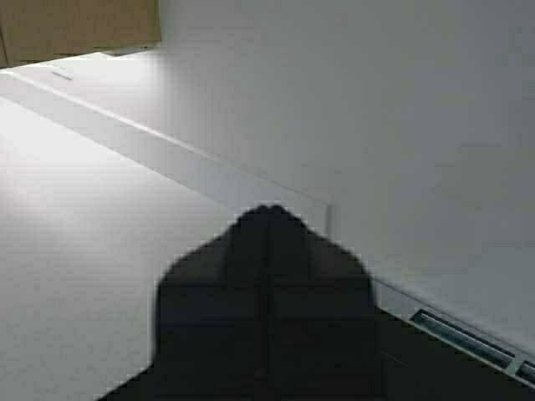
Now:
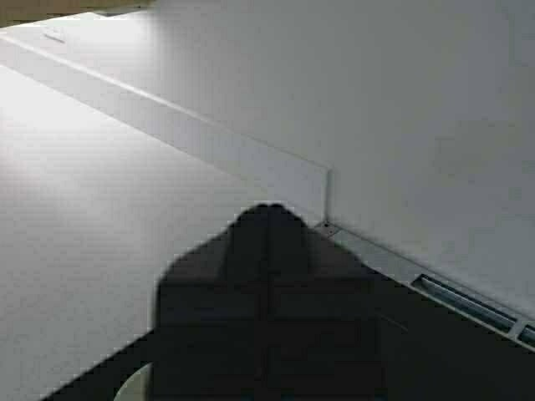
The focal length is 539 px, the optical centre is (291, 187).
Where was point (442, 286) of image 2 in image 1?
[437, 320]
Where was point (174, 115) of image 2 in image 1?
[174, 149]
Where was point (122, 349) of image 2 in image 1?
[123, 382]
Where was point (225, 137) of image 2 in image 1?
[223, 171]
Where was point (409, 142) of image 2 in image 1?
[403, 178]
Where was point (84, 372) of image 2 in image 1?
out of view
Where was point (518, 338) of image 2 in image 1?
[516, 373]
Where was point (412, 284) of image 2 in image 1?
[411, 319]
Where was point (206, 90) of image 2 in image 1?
[206, 126]
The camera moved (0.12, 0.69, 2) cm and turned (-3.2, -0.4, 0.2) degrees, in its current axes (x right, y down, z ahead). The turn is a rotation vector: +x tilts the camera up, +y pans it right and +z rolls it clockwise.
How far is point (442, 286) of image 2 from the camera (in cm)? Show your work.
Match in image 1: (437, 320)
Lens distortion: small
Corrected for the turn = (437, 320) rotated by (3.2, 0.4, -0.2) degrees = (440, 288)
Disparity in x = 440 - 442 = -2 px, too small to triangulate
Depth: about 79.6 cm
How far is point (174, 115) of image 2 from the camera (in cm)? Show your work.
Match in image 1: (174, 149)
Lens distortion: small
Corrected for the turn = (174, 149) rotated by (3.2, 0.4, -0.2) degrees = (177, 119)
Disparity in y = 119 - 115 = 4 px, too small to triangulate
Depth: about 111.5 cm
